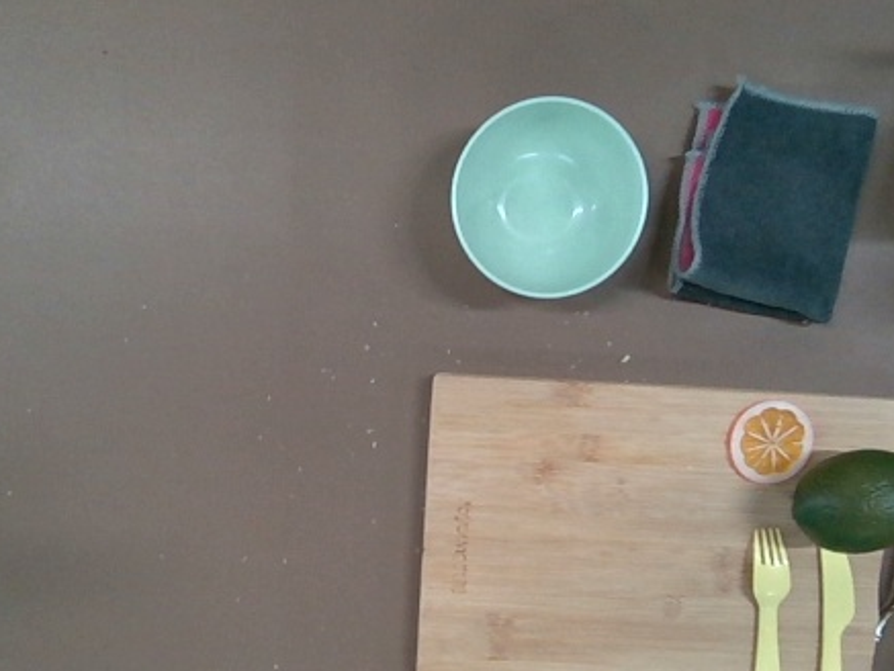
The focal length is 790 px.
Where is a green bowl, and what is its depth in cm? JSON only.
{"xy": [551, 183], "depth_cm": 51.2}
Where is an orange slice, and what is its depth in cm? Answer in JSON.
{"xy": [768, 440], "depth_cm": 53.5}
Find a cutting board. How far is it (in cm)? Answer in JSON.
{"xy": [592, 516], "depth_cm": 55.1}
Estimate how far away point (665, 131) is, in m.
0.522
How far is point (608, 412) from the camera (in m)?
0.539
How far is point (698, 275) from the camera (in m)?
0.496
